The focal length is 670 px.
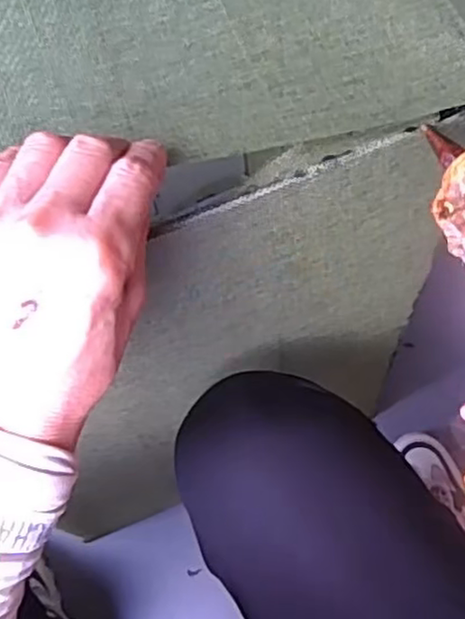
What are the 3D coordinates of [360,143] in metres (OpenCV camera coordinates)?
(0.064, -0.081, 0.332)

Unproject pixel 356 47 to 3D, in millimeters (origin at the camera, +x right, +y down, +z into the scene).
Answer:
(67, -137, 361)

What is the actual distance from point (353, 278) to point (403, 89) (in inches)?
5.70

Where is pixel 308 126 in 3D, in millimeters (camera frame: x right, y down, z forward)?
(37, -85, 319)

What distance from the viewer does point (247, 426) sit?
1.340ft

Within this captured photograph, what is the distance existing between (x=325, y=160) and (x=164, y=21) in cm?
12.8

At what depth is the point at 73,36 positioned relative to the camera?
1.250 feet

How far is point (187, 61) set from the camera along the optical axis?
0.367 meters

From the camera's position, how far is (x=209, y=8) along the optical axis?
383mm

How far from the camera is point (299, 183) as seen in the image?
329 millimetres

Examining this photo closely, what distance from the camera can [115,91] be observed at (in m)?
0.358

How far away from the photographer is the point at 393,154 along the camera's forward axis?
1.121 ft

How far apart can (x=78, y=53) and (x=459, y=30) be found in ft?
0.660

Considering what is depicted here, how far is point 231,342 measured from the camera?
1.497ft

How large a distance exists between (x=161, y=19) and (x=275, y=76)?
0.253 feet

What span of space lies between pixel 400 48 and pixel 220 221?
0.136 meters

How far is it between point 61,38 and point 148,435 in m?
0.310

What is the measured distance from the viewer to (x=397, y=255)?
45.7 centimetres
